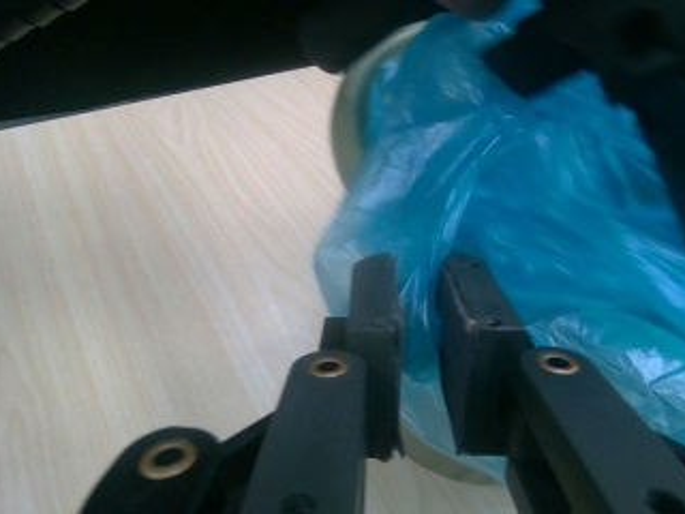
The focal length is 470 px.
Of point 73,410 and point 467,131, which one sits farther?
point 73,410

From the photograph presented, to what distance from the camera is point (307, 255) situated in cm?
39.0

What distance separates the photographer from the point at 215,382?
0.32 metres

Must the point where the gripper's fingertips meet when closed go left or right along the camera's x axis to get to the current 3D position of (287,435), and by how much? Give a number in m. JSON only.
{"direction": "left", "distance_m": 0.023}

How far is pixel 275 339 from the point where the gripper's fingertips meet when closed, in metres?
0.24

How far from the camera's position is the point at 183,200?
1.380 ft

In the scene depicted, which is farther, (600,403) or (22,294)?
(22,294)

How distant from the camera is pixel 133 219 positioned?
0.40 meters

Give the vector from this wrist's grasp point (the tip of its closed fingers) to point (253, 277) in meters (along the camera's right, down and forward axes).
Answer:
(-0.085, 0.009, 0.261)

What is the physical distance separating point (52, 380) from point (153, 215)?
152 millimetres

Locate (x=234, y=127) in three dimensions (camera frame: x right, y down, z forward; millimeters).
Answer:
(-111, -135, 492)

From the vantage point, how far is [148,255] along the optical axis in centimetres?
38.0

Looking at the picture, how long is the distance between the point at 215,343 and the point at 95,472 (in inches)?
3.97

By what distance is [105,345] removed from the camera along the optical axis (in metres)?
0.33

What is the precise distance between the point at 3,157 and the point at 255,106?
238mm

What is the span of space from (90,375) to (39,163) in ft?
0.75

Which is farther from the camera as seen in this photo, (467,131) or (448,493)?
(448,493)

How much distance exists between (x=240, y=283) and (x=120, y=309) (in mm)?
86

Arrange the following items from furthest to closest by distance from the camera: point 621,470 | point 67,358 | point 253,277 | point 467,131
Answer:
point 253,277, point 67,358, point 467,131, point 621,470

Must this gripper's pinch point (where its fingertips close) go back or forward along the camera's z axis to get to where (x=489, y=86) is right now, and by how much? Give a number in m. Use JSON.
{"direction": "forward", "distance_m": 0.031}

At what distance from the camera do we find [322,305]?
0.36m

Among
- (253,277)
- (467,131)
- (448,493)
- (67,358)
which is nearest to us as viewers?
(467,131)

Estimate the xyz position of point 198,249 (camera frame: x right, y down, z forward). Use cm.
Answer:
(-11.7, -0.6, 38.7)

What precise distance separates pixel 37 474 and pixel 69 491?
0.02m

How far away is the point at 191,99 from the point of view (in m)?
0.52

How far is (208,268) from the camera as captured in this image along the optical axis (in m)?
0.38

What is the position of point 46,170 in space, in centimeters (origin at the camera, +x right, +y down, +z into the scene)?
(-26.4, -7.8, 43.1)
